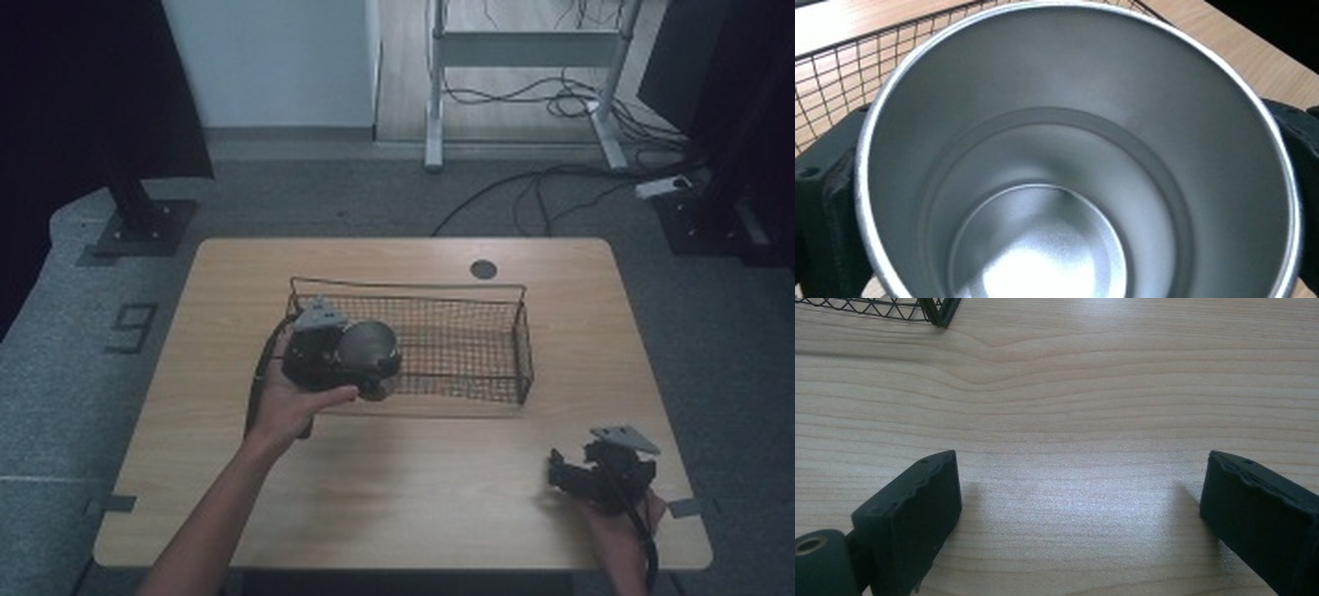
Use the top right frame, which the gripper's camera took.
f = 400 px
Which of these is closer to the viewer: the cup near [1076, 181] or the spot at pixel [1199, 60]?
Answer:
The spot at pixel [1199, 60] is closer to the camera.
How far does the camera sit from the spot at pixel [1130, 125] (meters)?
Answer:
The spot at pixel [1130, 125] sits about 0.103m away.
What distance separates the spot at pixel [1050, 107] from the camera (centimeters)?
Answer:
Depth: 10.4cm.
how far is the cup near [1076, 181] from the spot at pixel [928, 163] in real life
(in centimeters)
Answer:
Best guess: 4.5cm.
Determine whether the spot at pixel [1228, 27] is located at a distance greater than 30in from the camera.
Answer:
No
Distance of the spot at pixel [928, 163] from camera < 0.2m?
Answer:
Yes
